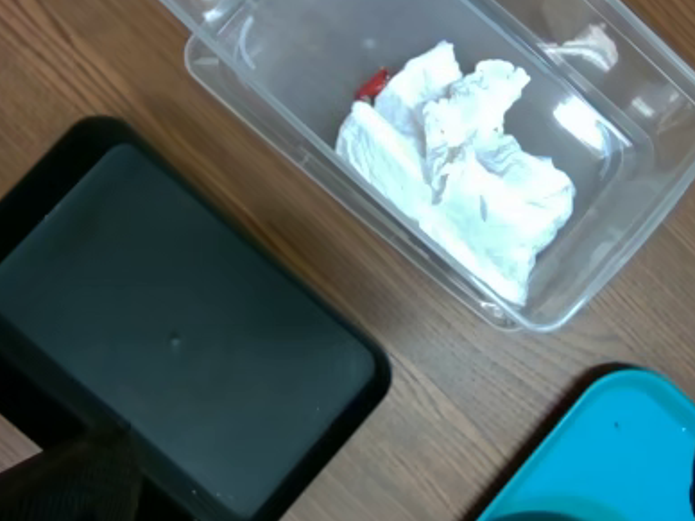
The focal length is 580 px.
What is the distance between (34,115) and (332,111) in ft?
0.685

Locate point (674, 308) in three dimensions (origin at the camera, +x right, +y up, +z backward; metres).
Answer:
(0.253, -0.038, -0.423)

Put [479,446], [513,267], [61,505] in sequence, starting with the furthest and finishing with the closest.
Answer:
[479,446]
[513,267]
[61,505]

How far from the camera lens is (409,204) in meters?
0.360

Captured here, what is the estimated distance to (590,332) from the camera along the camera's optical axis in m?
0.423

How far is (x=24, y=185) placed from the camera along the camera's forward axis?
0.421 m

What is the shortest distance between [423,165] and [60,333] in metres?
0.277

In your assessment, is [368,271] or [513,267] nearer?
[513,267]

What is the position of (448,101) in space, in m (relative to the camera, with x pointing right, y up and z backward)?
(0.067, 0.105, -0.374)

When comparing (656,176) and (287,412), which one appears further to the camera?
(287,412)

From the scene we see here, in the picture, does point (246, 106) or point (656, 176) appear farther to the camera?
point (246, 106)

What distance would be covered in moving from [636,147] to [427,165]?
180mm

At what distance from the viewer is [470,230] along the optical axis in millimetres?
364

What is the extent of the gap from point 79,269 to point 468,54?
32.2 cm

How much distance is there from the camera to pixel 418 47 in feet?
1.425

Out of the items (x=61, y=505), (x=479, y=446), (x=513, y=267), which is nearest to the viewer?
(x=61, y=505)

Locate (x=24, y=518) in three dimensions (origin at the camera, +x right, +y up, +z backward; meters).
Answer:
(-0.038, -0.031, -0.075)

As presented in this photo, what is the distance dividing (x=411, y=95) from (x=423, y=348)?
0.589 ft

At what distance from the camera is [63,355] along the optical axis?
428 mm

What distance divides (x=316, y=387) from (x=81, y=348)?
0.537 feet

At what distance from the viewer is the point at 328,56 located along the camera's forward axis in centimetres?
43.5

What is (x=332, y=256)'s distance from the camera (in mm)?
429

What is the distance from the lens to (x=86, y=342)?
42.8 cm
